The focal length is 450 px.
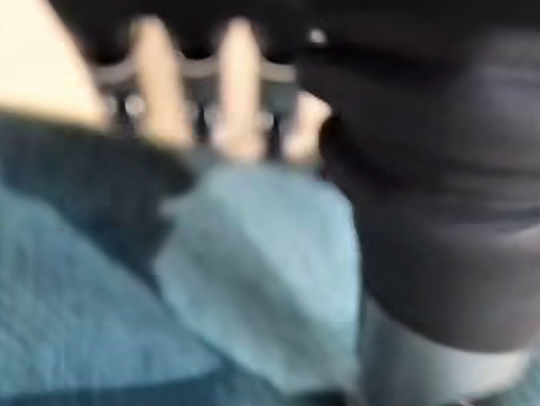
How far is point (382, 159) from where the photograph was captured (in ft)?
0.219

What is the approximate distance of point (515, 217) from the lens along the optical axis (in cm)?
6.4

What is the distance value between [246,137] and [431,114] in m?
0.108

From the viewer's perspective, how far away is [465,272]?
6.8cm

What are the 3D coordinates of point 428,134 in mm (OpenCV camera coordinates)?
(20, -9, 58)

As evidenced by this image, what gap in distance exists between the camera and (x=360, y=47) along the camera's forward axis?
0.065 metres

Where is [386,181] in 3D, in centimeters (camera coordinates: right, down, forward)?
(1.7, -0.3, 6.8)

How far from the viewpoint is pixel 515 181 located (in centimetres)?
5.9

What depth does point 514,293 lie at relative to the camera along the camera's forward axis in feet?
0.226

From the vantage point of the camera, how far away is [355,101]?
0.065 m

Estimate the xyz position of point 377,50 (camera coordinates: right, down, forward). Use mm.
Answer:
(14, -20, 63)

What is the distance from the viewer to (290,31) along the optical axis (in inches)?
4.90

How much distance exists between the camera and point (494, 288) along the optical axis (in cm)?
6.8

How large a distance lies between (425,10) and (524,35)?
11mm
